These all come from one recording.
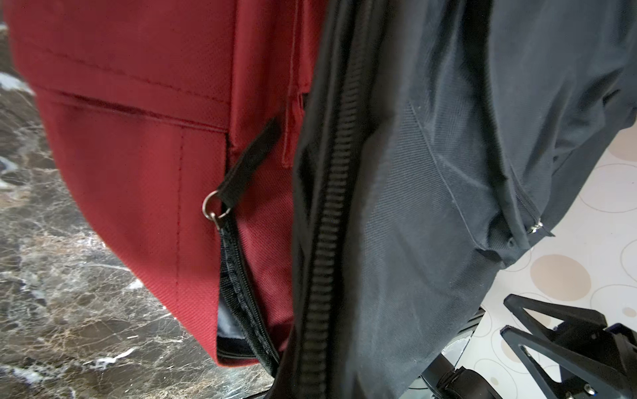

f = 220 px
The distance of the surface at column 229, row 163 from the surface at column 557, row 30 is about 205 mm.
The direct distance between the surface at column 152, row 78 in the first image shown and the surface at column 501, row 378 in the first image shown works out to 984 mm.
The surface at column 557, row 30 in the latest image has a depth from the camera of 135 mm.
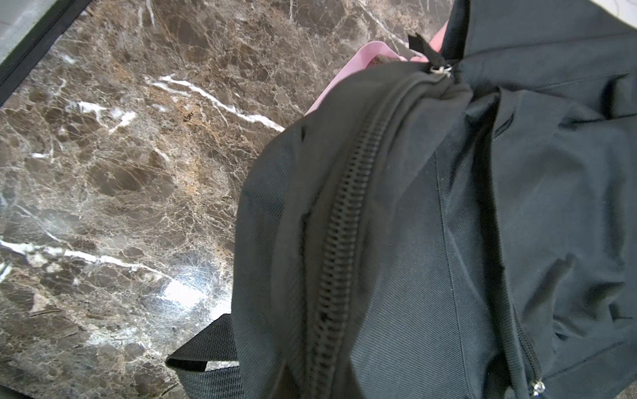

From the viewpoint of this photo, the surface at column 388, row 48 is 253 mm away.
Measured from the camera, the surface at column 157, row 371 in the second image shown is 215 mm away.
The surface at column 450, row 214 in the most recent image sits 151 mm from the camera.
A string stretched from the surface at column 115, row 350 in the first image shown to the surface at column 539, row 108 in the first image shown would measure 383 mm.
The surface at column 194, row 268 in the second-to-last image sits 102 mm from the camera.
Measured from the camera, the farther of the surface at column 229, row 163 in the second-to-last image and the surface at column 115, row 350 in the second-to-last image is the surface at column 115, row 350 in the second-to-last image.
